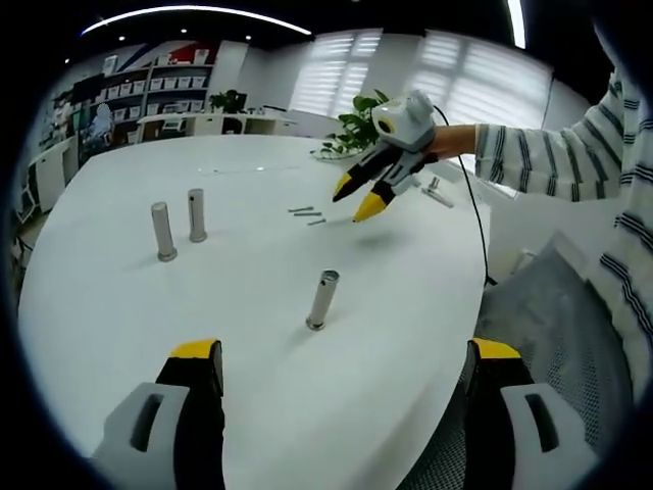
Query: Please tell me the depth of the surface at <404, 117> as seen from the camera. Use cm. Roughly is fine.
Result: About 22 cm from the camera.
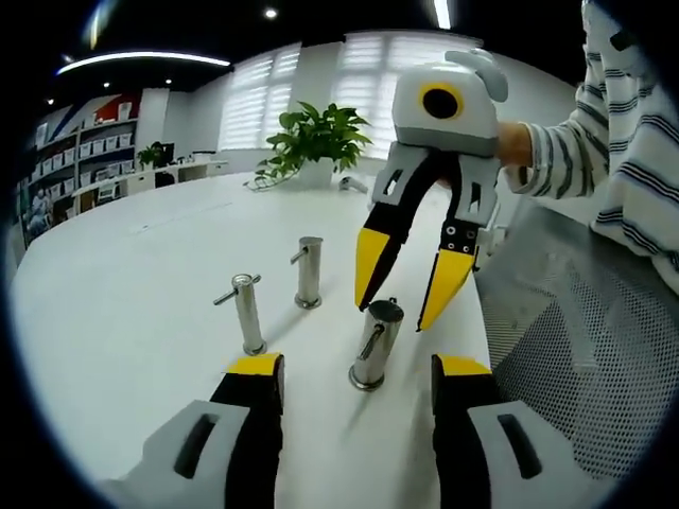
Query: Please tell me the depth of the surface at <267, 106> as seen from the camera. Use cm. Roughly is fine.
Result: About 261 cm from the camera.
